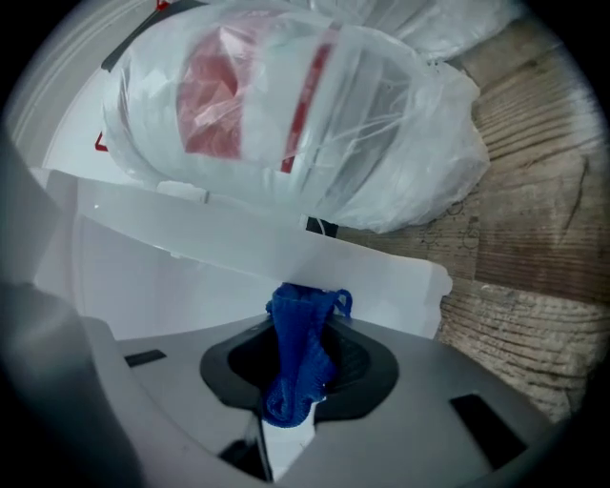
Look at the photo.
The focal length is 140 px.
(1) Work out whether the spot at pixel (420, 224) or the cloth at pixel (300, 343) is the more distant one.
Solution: The spot at pixel (420, 224).
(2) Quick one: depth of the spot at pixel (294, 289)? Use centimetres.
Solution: Roughly 10.5cm from the viewpoint.
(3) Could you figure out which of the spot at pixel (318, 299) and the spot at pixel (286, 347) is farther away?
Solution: The spot at pixel (318, 299) is deeper.
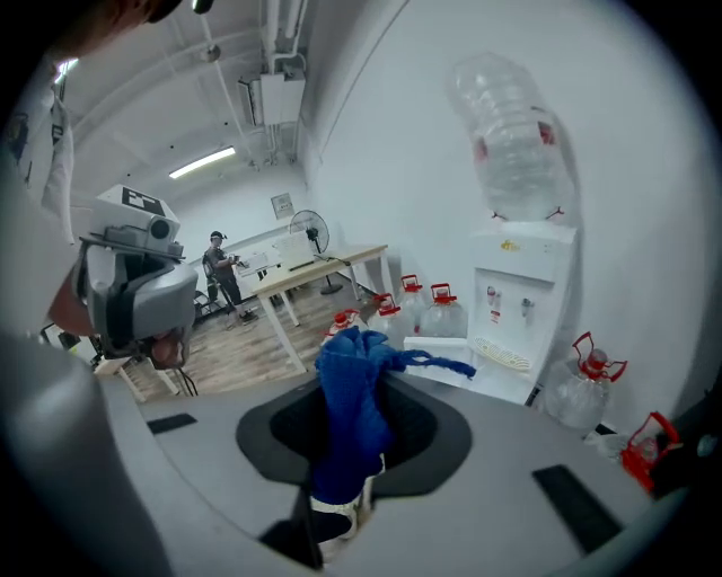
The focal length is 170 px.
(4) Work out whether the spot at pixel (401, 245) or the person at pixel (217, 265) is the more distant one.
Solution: The person at pixel (217, 265).
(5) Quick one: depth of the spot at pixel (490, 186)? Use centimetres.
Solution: Roughly 40.1cm from the viewpoint.
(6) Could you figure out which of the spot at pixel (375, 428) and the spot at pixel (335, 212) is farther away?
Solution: The spot at pixel (335, 212) is deeper.
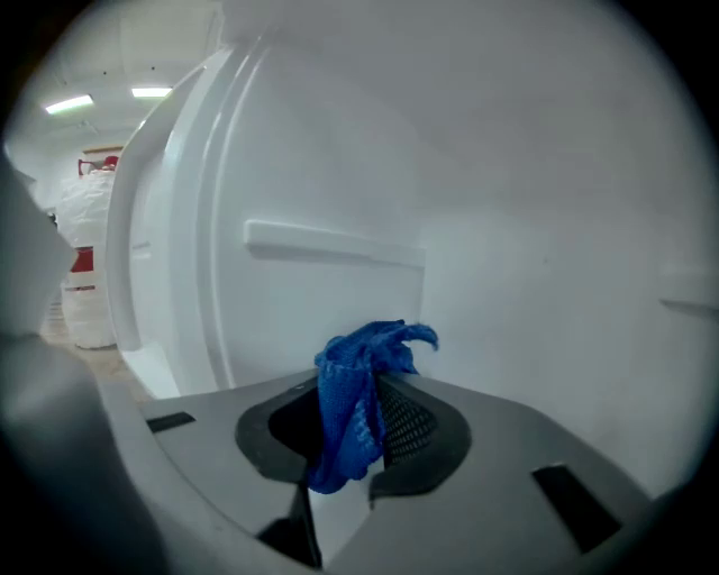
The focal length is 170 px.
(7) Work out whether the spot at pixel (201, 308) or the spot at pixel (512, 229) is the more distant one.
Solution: The spot at pixel (512, 229).
